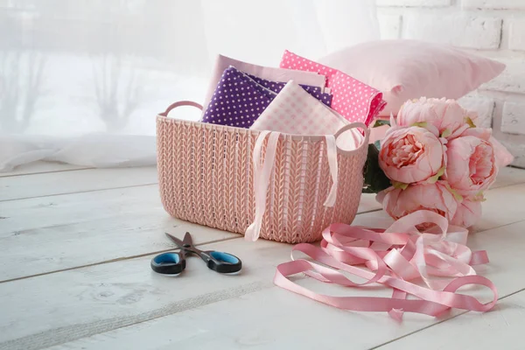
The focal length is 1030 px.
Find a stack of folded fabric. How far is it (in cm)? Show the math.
Pixel: (287, 96)
Edges: (208, 93), (383, 103)
Apparent span = √((383 − 208)² + (103 − 93)²) = 175 px
Actual span ≈ 25.9 cm
Distance from the camera = focal length × actual span / apparent span = 1030 × 25.9 / 175 = 152.4 cm
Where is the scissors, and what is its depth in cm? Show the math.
Pixel: (188, 248)
Edges: (151, 259), (241, 262)
Apparent span = √((241 − 151)² + (262 − 259)²) = 90 px
Actual span ≈ 11.6 cm
Distance from the camera = focal length × actual span / apparent span = 1030 × 11.6 / 90 = 132.8 cm
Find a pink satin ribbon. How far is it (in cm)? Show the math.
Pixel: (395, 266)
Edges: (277, 266), (493, 283)
Apparent span = √((493 − 277)² + (283 − 266)²) = 217 px
Actual span ≈ 28.7 cm
Distance from the camera = focal length × actual span / apparent span = 1030 × 28.7 / 217 = 136.2 cm
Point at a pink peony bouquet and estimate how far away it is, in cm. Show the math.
Pixel: (435, 162)
Edges: (365, 171), (510, 155)
Apparent span = √((510 − 365)² + (171 − 155)²) = 146 px
Actual span ≈ 21.2 cm
Distance from the camera = focal length × actual span / apparent span = 1030 × 21.2 / 146 = 149.6 cm
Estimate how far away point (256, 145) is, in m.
1.39
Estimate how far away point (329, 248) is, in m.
1.40
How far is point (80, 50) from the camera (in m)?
1.97
